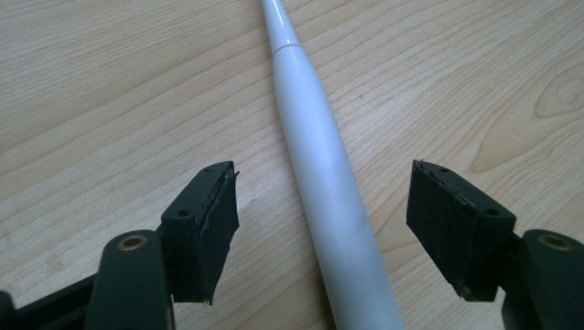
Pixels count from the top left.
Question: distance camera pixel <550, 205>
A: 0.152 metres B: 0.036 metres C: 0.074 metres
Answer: A

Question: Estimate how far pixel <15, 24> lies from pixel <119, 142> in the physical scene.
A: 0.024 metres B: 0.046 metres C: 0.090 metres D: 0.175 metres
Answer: C

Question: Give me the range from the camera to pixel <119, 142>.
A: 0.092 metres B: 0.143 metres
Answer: B

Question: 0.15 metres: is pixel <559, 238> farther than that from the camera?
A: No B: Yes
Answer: A

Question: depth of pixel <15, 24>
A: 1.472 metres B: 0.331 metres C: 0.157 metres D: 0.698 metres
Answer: C

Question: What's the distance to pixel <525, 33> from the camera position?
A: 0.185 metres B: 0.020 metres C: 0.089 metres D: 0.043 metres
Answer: A

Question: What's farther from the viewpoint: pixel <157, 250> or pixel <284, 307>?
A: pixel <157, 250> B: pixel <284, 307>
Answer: B

